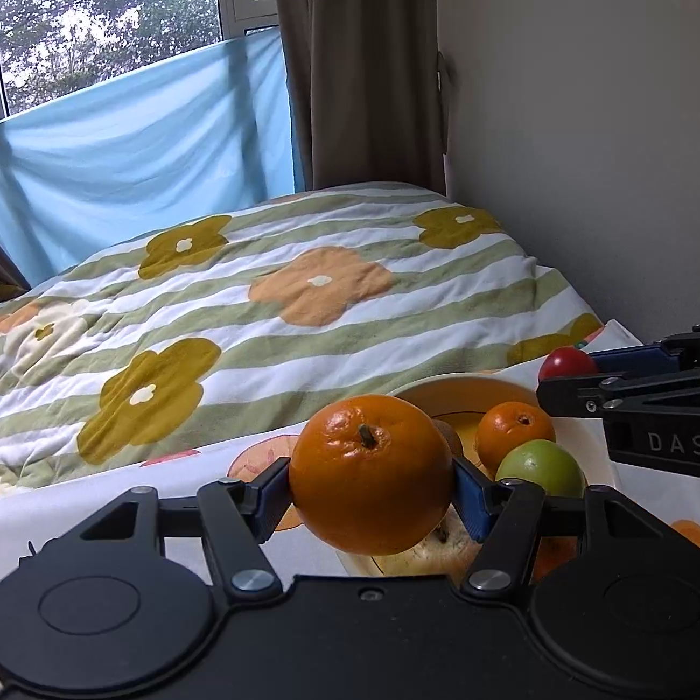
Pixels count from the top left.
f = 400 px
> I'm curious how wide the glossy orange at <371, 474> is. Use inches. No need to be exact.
2 inches
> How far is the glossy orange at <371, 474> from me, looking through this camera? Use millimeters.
115 millimeters
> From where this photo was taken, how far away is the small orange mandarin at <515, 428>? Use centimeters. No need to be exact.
25 centimeters
